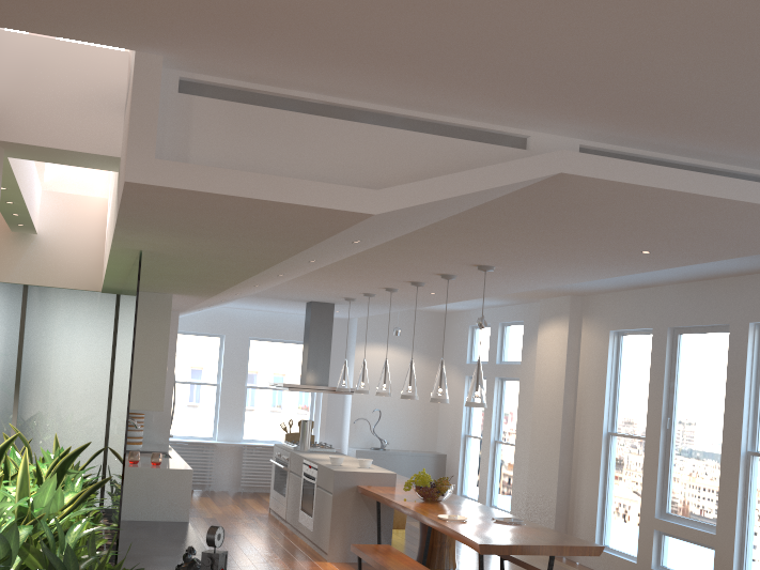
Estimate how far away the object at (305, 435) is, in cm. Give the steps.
Edge pixels: (306, 419), (305, 450)
True span ≈ 34.7 cm
Span in pixels = √((306 − 305)² + (450 − 419)²) = 31 px
Focal length ≈ 950 px
Distance = focal length × true span ÷ span in pixels = 950 × 34.7 ÷ 31 = 1063.4 cm
